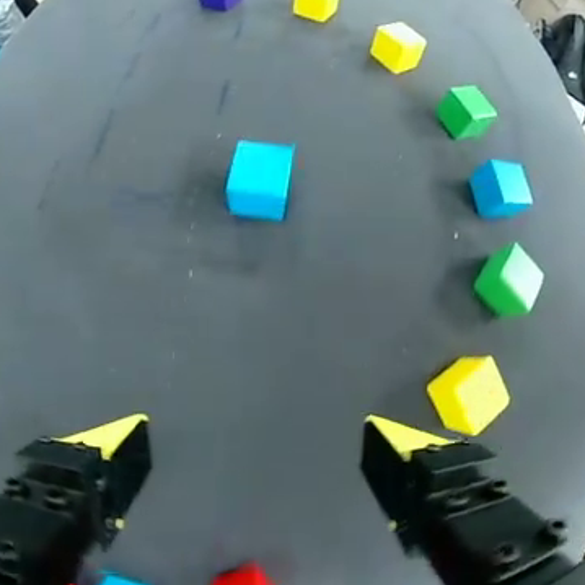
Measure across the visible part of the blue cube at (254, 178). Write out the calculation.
True size ≈ 3.1 cm
Edges: (228, 175), (289, 184)
Size in pixels = √((289 - 228)² + (184 - 175)²) = 62 px
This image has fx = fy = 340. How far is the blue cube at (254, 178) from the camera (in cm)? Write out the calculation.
Distance = focal length · true size / size in pixels = 340 · 3.1 / 62 = 17.0 cm
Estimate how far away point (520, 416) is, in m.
0.165
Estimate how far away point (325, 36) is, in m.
0.227
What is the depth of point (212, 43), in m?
0.226
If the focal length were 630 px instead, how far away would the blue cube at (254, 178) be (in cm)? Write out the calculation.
Distance = focal length · true size / size in pixels = 630 · 3.1 / 62 = 31.5 cm
